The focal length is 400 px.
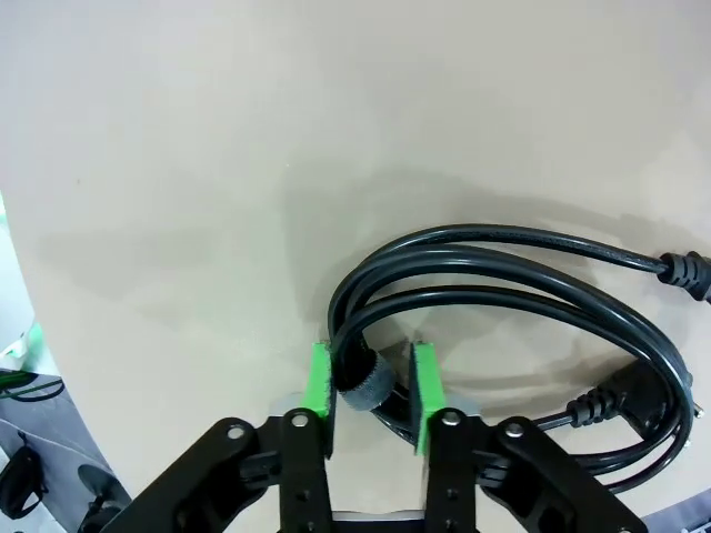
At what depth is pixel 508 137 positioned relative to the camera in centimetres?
12.4

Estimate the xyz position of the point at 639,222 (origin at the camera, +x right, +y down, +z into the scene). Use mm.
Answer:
(110, -21, 131)

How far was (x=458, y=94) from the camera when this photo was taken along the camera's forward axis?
120 mm

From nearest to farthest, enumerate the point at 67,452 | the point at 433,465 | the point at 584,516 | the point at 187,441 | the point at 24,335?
the point at 584,516 < the point at 433,465 < the point at 187,441 < the point at 24,335 < the point at 67,452

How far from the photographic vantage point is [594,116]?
11.8 cm

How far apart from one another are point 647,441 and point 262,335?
0.169 metres

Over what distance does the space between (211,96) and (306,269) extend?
70mm

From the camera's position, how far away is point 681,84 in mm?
108

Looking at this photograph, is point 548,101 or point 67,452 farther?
point 67,452

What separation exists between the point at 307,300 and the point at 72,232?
10.8cm

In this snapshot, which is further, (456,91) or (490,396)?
(490,396)

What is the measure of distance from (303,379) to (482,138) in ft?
0.381

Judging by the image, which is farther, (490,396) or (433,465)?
(490,396)

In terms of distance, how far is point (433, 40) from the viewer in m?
0.113

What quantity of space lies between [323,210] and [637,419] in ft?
0.504

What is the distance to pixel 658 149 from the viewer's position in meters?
0.119

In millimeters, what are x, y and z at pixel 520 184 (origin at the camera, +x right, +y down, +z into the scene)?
(56, -31, 129)

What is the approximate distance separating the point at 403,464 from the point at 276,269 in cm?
11.4

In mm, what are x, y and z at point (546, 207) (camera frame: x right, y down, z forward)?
(67, -24, 132)

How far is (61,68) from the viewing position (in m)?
0.117

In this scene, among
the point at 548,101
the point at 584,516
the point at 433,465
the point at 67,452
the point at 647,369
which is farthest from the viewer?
the point at 67,452

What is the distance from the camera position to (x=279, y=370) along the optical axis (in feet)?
0.536

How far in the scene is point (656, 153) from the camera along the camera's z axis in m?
0.120
